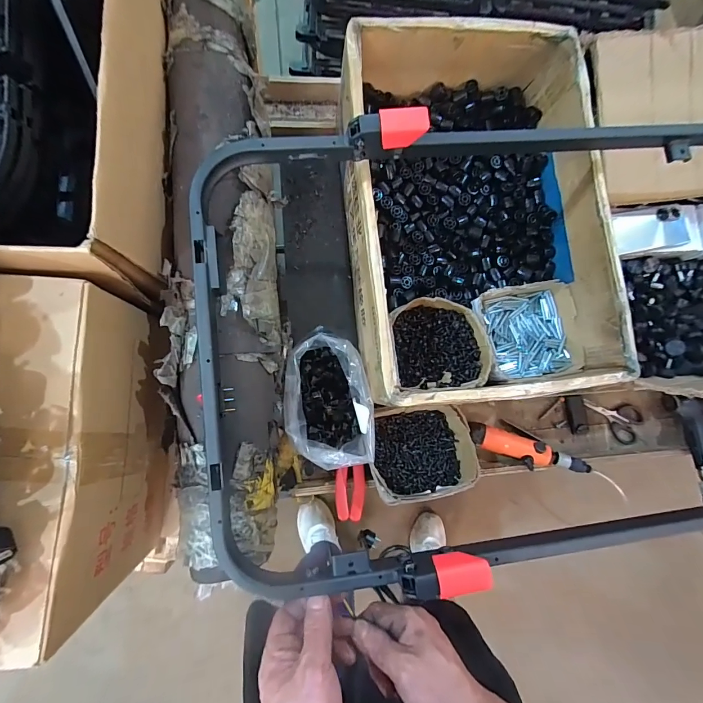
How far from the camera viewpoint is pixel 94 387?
368 mm

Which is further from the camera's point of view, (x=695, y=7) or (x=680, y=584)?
(x=680, y=584)

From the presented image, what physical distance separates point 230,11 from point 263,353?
457 mm

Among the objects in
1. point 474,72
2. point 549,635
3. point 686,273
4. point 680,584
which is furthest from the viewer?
point 549,635

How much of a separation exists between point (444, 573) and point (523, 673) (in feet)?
6.159

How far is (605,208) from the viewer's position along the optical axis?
20.77 inches

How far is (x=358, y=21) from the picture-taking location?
49.0cm

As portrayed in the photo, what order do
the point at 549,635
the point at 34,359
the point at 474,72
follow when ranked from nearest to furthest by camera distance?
the point at 34,359 → the point at 474,72 → the point at 549,635

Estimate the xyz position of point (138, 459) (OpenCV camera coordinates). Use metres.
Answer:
(-0.266, 0.134, 0.469)

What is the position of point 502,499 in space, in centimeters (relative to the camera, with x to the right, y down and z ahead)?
(56.5, 55.2, 144.2)

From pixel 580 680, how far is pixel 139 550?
6.443 feet

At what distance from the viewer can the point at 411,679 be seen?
37.1 cm

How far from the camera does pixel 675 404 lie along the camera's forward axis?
0.724 metres

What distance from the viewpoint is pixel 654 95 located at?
2.068ft

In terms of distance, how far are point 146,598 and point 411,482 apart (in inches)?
47.47

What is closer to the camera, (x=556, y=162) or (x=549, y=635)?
(x=556, y=162)

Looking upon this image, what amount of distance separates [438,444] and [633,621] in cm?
154.1

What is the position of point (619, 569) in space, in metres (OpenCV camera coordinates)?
(1.023, 0.830, 1.489)

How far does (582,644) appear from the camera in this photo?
5.238 feet

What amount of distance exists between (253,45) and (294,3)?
132.9cm

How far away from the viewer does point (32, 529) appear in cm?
33.6

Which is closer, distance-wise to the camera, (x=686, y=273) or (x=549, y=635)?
(x=686, y=273)

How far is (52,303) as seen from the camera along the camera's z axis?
352 mm
